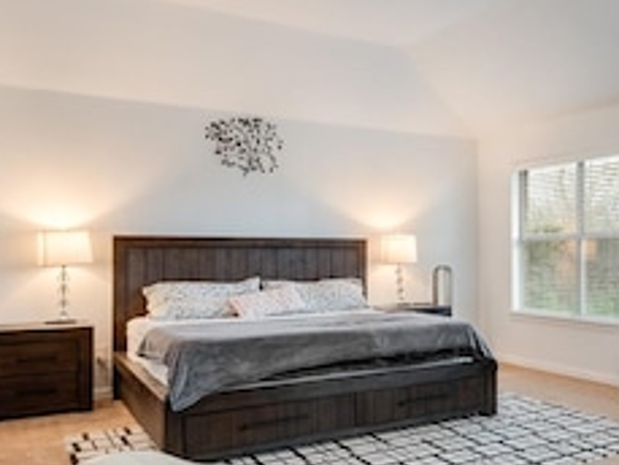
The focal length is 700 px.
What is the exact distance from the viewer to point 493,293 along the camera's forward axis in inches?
285

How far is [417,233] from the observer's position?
7236mm

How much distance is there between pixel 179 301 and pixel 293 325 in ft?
4.31

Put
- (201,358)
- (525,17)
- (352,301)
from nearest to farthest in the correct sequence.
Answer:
(201,358), (525,17), (352,301)

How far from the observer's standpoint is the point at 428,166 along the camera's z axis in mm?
7278

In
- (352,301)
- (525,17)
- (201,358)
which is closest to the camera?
(201,358)

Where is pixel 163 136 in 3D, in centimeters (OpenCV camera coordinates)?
(-109, -78, 639)

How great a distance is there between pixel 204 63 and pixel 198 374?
9.68 ft

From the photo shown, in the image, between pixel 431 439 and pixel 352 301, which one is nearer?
pixel 431 439

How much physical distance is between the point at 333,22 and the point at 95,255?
2649 mm

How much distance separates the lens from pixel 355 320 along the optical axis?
5.08 meters

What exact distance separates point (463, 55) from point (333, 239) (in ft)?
6.91

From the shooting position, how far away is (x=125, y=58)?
596 cm

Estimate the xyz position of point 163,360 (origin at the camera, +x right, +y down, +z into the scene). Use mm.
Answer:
(-799, 786, 4612)

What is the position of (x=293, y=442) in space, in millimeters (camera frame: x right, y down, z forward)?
(-46, 1246, 4284)

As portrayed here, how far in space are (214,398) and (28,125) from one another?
3027mm

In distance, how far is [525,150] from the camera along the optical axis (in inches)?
267

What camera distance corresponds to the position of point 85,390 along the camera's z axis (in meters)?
5.59

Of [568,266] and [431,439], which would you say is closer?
[431,439]

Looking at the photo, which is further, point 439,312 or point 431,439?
point 439,312

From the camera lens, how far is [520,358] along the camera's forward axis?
681 centimetres

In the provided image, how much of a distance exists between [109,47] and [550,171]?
3893 mm

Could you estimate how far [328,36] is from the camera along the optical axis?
20.1ft
